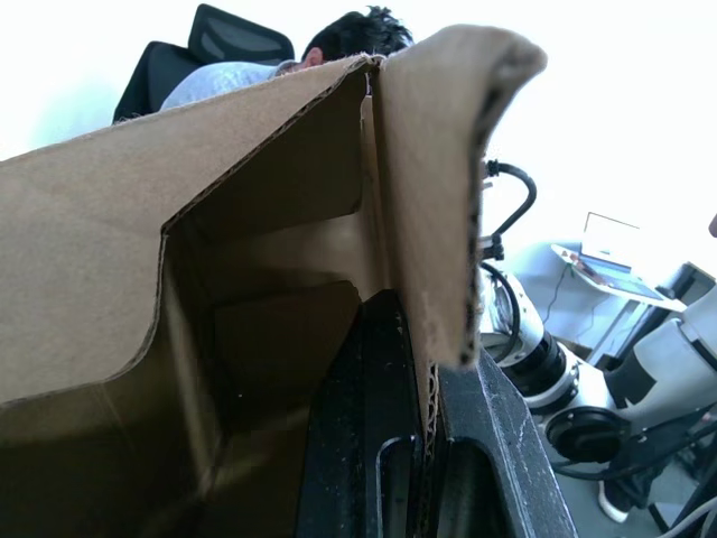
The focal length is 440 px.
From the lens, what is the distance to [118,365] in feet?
0.183

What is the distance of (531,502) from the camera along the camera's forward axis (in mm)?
56

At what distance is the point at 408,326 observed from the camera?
7.8 cm

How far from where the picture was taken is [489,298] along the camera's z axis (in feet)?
1.024

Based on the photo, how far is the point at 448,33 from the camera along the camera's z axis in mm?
64

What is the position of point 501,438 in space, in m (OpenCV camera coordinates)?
(0.020, 0.024, 0.061)

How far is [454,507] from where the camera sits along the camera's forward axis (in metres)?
0.062

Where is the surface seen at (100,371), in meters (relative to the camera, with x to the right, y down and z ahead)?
(-0.033, 0.013, 0.056)

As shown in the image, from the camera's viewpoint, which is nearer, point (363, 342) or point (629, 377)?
point (363, 342)

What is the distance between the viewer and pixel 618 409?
34.3cm

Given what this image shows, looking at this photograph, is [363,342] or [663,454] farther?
[663,454]

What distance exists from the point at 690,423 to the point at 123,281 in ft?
1.308

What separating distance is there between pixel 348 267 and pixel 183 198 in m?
0.087

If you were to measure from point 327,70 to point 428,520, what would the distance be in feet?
0.215

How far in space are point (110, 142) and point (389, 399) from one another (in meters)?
0.055

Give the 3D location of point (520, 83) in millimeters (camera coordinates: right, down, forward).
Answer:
(19, -21, 50)

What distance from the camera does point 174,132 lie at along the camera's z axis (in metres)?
0.062

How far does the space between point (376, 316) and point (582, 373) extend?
332mm

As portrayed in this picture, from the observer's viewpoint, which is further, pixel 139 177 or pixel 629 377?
pixel 629 377

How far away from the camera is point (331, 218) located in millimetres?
130

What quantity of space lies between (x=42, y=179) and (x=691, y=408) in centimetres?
39.8
